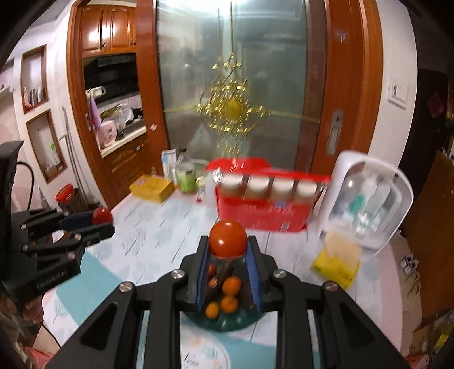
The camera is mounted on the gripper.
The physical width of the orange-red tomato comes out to 2.6 centimetres.
